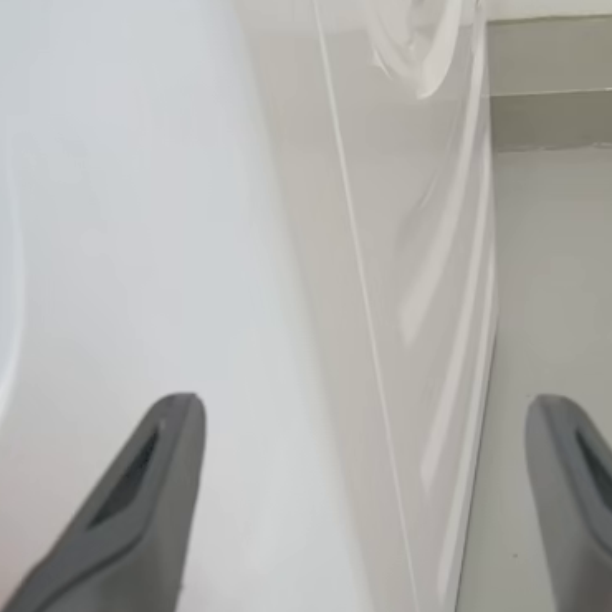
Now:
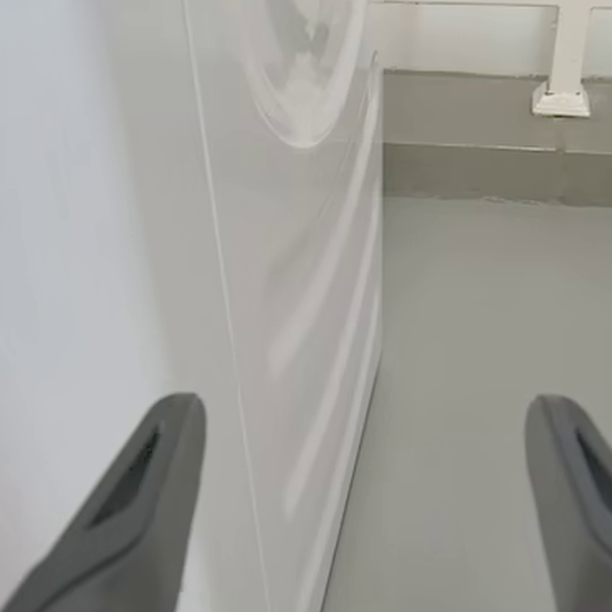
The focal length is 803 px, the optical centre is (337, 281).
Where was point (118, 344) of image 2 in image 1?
[260, 316]
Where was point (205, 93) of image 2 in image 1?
[332, 35]
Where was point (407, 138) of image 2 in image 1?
[511, 89]
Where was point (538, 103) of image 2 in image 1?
out of view
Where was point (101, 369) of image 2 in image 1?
[244, 343]
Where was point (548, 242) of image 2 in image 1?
out of view
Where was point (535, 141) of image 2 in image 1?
out of view
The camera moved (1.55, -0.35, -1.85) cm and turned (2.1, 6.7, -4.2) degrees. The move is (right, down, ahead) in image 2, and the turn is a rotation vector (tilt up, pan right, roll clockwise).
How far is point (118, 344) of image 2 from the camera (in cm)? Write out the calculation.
Same point in image 1: (260, 316)
Lens distortion: small
With the camera's turn undone = (260, 316) rotated by (-2.1, -6.7, 4.2) degrees = (160, 337)
Disparity in x = 160 - 118 = 42 px
Pixels from centre = 160 - 337 = -177 px
Depth = (focal length × move right - pixels from centre × move ahead) / disparity = (803 × 1.55 - (-177) × (-1.85)) / 42 = (1244.65 - 327.45) / 42 = 917.2 / 42 = 21.8 cm
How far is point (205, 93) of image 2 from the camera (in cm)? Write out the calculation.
Same point in image 1: (332, 35)
Lens distortion: small
With the camera's turn undone = (332, 35) rotated by (-2.1, -6.7, 4.2) degrees = (255, 62)
Disparity in x = 255 - 205 = 50 px
Pixels from centre = 255 - 337 = -82 px
Depth = (focal length × move right - pixels from centre × move ahead) / disparity = (803 × 1.55 - (-82) × (-1.85)) / 50 = (1244.65 - 151.7) / 50 = 1092.95 / 50 = 21.9 cm
